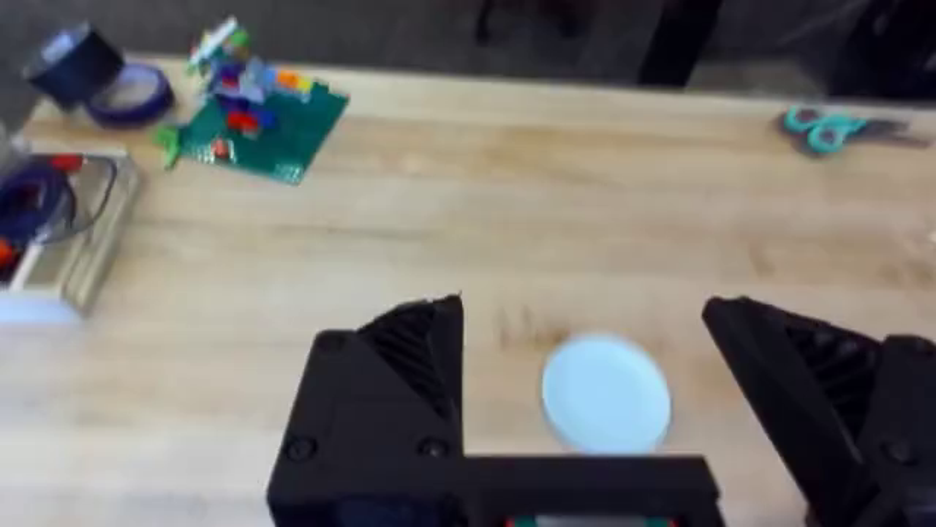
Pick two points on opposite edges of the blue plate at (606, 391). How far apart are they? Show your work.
Real size ≈ 11.5 cm
Edge pixels: (541, 394), (669, 394)
Size in the image = 669 − 541 = 128 px
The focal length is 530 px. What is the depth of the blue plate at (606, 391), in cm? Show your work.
Depth = focal length × real size / size in the image = 530 × 11.5 / 128 = 47.6 cm
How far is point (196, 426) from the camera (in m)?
0.445
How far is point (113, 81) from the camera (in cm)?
64.0
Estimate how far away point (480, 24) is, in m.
2.349
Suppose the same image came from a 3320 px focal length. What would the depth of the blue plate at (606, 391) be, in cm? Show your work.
Depth = focal length × real size / size in the image = 3320 × 11.5 / 128 = 298.3 cm
